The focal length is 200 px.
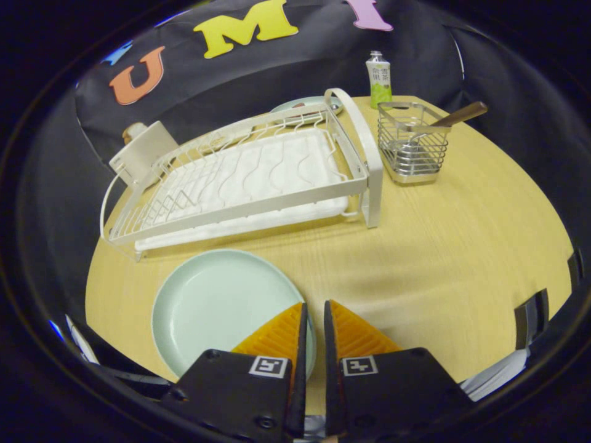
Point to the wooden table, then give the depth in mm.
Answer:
[446,246], 162 mm

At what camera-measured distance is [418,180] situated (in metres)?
0.222

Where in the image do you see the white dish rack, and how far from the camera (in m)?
[249, 172], 0.345 m

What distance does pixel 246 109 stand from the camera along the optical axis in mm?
617

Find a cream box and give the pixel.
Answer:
(142, 151)

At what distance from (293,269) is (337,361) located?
0.445 feet

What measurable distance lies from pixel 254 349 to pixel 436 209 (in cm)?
24.4

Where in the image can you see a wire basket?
(413, 147)

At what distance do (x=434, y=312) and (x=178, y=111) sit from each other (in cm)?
95.0

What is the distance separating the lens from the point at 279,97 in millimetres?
589

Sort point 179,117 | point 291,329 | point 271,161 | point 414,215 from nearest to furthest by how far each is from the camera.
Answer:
point 291,329 → point 414,215 → point 271,161 → point 179,117

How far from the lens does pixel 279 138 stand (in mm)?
404

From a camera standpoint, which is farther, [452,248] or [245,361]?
[452,248]

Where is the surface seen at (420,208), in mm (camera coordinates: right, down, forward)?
(148, -19, 203)

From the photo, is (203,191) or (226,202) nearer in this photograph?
(226,202)

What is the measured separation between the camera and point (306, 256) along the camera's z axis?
0.203 metres

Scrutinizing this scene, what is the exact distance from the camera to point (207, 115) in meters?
0.606

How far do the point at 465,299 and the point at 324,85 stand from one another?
0.790 meters

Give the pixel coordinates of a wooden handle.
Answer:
(462, 115)

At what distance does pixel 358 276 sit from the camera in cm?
17.5

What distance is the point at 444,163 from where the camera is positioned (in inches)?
9.58

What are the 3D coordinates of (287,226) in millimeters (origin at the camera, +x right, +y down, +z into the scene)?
(-10, 7, 236)

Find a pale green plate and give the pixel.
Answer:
(212,307)
